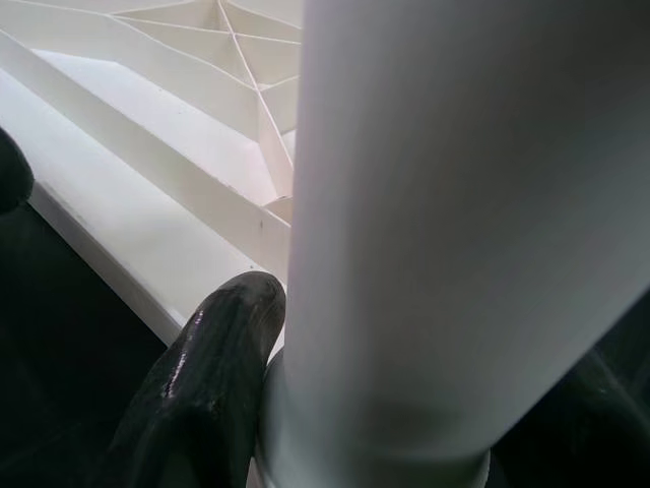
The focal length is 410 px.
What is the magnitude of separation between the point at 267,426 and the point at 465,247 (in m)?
0.045

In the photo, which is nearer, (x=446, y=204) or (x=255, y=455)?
(x=446, y=204)

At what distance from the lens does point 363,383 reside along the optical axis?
0.176 ft

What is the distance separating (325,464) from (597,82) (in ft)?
0.193

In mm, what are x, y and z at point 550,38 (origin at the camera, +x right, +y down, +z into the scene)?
(21, -18, 37)

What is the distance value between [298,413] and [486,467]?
3.1cm

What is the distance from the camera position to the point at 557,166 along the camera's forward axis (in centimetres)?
4.3

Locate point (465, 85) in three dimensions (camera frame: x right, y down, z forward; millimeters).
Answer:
(14, -15, 40)

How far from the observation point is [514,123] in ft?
0.135

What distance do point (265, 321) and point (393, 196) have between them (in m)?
0.041

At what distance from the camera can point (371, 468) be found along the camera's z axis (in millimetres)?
58

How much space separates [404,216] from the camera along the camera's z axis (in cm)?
4.9

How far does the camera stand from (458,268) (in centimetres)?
5.0

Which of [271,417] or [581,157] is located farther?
[271,417]

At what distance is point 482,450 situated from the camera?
6.1 cm

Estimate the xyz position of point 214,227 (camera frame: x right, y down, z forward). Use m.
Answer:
(-0.050, -0.006, 0.186)

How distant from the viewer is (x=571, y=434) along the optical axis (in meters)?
0.057

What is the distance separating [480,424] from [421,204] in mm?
33

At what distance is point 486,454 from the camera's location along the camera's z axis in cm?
6.3
